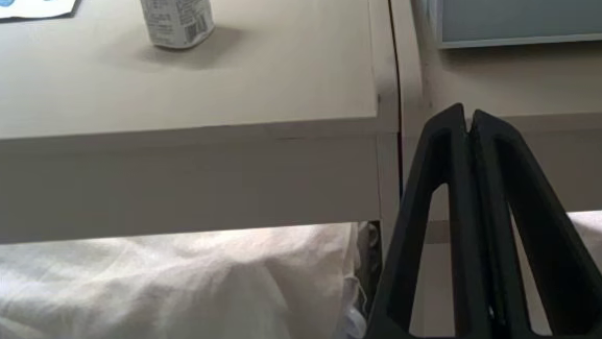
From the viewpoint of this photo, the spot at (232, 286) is seventy-five centimetres away.
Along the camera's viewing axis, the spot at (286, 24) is fifty-seven centimetres out.
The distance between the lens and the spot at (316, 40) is fifty-four centimetres.
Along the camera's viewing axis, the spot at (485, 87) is forty-eight centimetres out.
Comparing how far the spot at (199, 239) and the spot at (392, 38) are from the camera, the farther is the spot at (199, 239).
